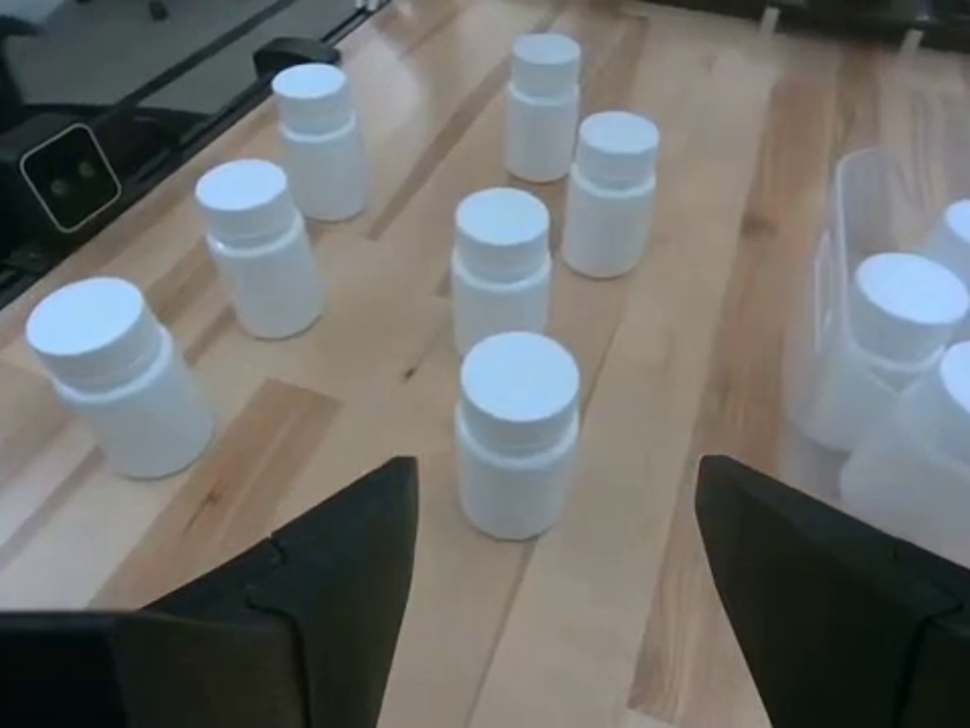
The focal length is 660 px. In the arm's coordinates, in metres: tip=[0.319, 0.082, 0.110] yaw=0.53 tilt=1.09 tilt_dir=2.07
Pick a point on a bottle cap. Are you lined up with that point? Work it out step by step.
Bottle cap: pixel (520, 375)
Spot straight below the gripper: (510, 700)
Error right in the picture ≈ -0.001 m
Error up in the picture ≈ 0.071 m
Picture right, in the arm's axes = (cos(yaw), sin(yaw)) = (cos(0.53), sin(0.53)) = (0.863, 0.506)
Picture up, in the arm's axes = (-sin(yaw), cos(yaw)) = (-0.506, 0.863)
Move = error right * picture right + error up * picture up = -0.001 * (0.863, 0.506) + 0.071 * (-0.506, 0.863) = (-0.037, 0.061) m
Goal = tip + move = (0.319, 0.082) + (-0.037, 0.061) = (0.282, 0.143) m
Length of the move = sqrt((-0.037)^2 + 0.061^2) = 0.071 m
Lined up (within 0.02 m)? 0.071 >= 0.02, so no
